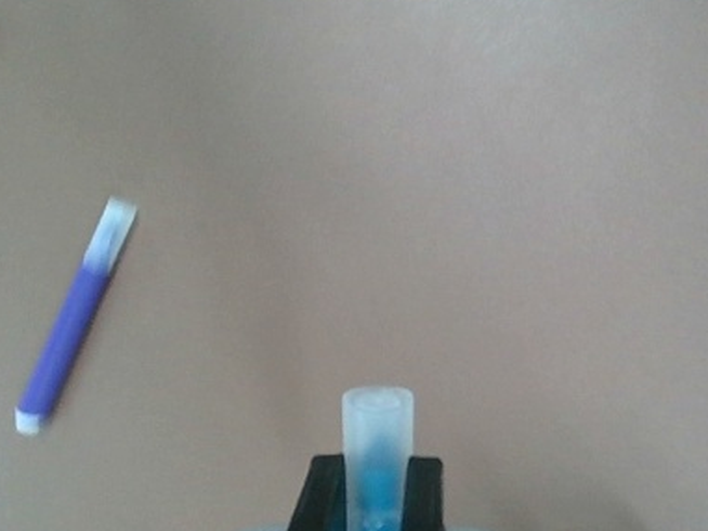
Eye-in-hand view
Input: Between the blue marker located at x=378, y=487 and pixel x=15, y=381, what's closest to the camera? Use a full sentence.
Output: In this photo, of the blue marker located at x=378, y=487 and pixel x=15, y=381, the one closer to the camera is the blue marker located at x=378, y=487.
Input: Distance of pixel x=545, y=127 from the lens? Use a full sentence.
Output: The distance between the lens and pixel x=545, y=127 is 0.340m.
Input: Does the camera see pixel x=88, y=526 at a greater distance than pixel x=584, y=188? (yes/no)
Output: yes
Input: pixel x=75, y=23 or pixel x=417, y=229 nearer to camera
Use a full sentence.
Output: Between pixel x=75, y=23 and pixel x=417, y=229, the one that comes first in depth is pixel x=417, y=229.
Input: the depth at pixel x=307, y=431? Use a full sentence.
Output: From where the picture was taken, pixel x=307, y=431 is about 0.374m away.
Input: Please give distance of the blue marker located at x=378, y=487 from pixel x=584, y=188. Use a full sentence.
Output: The blue marker located at x=378, y=487 and pixel x=584, y=188 sit about 0.221m from each other.
